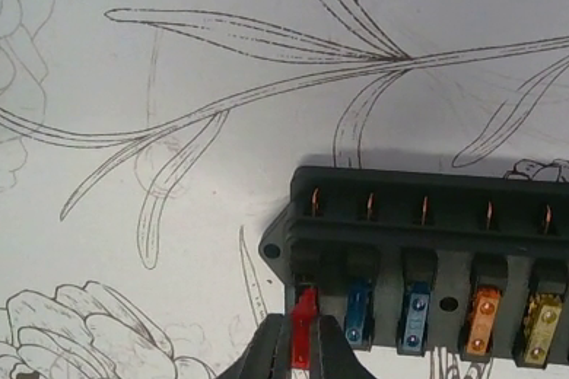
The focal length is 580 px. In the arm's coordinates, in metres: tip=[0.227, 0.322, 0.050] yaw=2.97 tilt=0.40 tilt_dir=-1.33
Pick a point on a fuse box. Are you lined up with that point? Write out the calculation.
Fuse box: at (482, 267)
Spot straight below the gripper: (294, 301)
Offset right in the image ~ 0.049 m
Offset up in the image ~ 0.015 m
Image right, in the arm's axes = (cos(yaw), sin(yaw)) = (cos(2.97), sin(2.97)) = (-0.985, 0.171)
Image up, in the arm's axes = (-sin(yaw), cos(yaw)) = (-0.171, -0.985)
Move = offset right * image right + offset up * image up = 0.049 * (-0.985, 0.171) + 0.015 * (-0.171, -0.985) = (-0.051, -0.006) m
New position = tip + move = (0.227, 0.322) + (-0.051, -0.006) = (0.176, 0.316) m
Distance to move = sqrt((-0.051)**2 + (-0.006)**2) = 0.051 m
Lined up (within 0.02 m)? 0.051 >= 0.02, so no
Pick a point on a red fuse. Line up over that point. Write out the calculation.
Red fuse: at (304, 315)
Spot straight below the gripper: (294, 301)
Offset right in the image ~ 0.006 m
Offset up in the image ~ 0.008 m (measured in the arm's xy plane; from this camera angle, the point appears below the landing spot)
Image right, in the arm's axes = (cos(yaw), sin(yaw)) = (cos(2.97), sin(2.97)) = (-0.985, 0.171)
Image up, in the arm's axes = (-sin(yaw), cos(yaw)) = (-0.171, -0.985)
Move = offset right * image right + offset up * image up = 0.006 * (-0.985, 0.171) + 0.008 * (-0.171, -0.985) = (-0.007, -0.007) m
New position = tip + move = (0.227, 0.322) + (-0.007, -0.007) = (0.220, 0.315) m
Distance to move = sqrt((-0.007)**2 + (-0.007)**2) = 0.010 m
Lined up before moving (within 0.02 m)? 0.010 < 0.02, so yes
